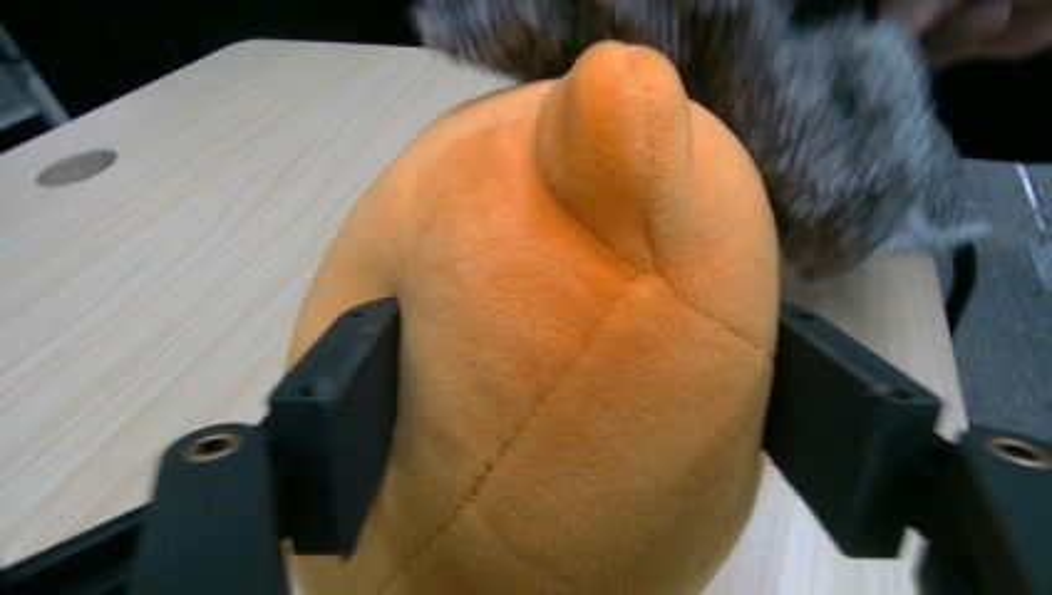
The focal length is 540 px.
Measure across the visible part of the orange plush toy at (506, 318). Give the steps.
Actual span: about 8.4 cm
Opposite edges: (301, 318), (775, 318)
Span in pixels = 775 - 301 = 474 px
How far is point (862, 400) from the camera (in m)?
0.068
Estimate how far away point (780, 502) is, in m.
0.165
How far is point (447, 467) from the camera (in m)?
0.077
